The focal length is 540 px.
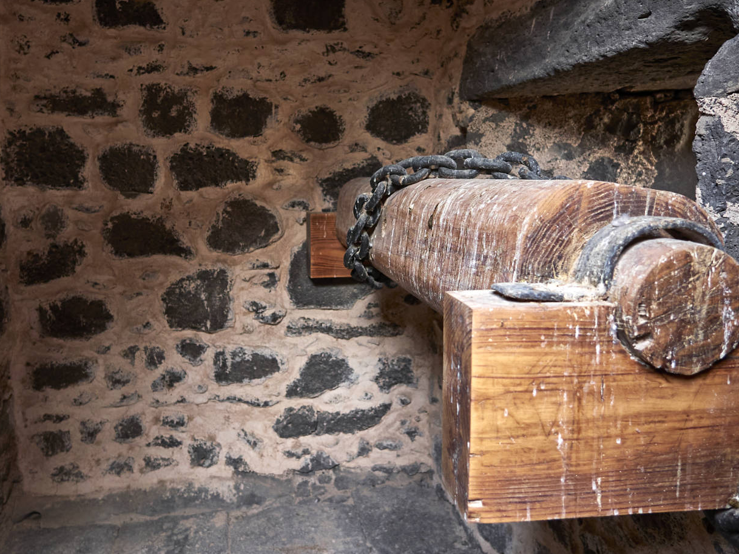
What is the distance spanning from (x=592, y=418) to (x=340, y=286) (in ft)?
5.20

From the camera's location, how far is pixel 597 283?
1.69 feet

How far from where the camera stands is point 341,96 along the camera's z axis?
195 cm

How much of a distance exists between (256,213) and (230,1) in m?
0.77

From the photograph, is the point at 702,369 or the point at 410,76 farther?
the point at 410,76

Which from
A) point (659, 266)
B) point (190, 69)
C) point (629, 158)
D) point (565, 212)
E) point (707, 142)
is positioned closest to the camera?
point (659, 266)

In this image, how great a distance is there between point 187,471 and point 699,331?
6.36 feet

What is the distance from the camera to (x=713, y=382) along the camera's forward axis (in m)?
0.54

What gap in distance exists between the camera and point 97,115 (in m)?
1.77

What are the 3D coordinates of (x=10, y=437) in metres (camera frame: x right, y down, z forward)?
(-1.27, 0.56, 1.86)

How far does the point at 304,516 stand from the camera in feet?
6.60

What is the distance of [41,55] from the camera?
1691 mm

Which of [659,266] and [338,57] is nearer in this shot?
[659,266]

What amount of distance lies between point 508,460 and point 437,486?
1.81 meters

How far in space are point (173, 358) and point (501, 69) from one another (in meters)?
1.48

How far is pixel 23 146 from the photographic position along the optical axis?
172cm

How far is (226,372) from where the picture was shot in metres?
2.02

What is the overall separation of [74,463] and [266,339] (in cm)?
82

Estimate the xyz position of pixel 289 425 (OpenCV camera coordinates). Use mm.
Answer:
(-313, 552, 2093)

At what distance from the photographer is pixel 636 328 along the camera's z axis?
1.61 feet

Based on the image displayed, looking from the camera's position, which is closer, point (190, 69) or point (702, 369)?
point (702, 369)

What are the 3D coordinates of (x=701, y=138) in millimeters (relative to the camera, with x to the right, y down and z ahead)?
(495, -212, 840)

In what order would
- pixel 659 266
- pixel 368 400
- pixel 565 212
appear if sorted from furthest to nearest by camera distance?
pixel 368 400, pixel 565 212, pixel 659 266
